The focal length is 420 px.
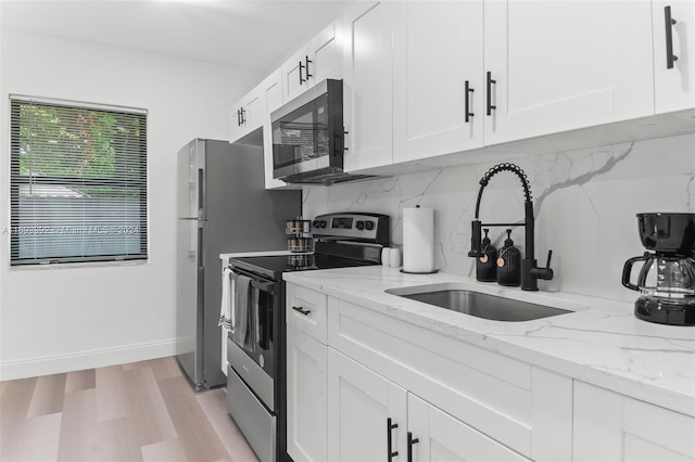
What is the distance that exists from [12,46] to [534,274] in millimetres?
3863

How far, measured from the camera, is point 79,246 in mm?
3357

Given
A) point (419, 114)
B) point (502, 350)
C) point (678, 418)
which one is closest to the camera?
point (678, 418)

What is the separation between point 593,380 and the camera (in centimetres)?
71

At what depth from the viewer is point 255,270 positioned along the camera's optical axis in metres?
2.16

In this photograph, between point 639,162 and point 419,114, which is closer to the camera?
point 639,162

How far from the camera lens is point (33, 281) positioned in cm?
319

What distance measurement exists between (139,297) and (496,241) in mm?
3043

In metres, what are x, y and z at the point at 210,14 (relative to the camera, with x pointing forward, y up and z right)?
(2.84, 1.47, -0.93)

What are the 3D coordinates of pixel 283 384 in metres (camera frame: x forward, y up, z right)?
(1.90, -0.70, -0.29)

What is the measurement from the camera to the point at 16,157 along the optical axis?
3.13 metres

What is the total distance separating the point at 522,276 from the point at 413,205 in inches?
32.4

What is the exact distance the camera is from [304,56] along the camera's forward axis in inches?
95.0

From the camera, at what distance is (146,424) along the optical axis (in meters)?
2.39

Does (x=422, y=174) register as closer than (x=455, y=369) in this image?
No

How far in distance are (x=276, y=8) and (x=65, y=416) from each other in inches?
113

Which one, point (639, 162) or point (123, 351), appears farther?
point (123, 351)

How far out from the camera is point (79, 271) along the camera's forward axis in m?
3.34

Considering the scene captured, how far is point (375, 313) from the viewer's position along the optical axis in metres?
1.32

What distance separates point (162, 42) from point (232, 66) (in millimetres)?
688

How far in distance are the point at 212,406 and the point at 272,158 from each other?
1665 millimetres

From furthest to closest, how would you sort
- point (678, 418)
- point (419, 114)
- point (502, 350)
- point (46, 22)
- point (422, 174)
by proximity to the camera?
point (46, 22), point (422, 174), point (419, 114), point (502, 350), point (678, 418)

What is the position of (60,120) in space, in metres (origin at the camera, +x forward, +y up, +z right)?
(3.28, 0.86, -2.25)
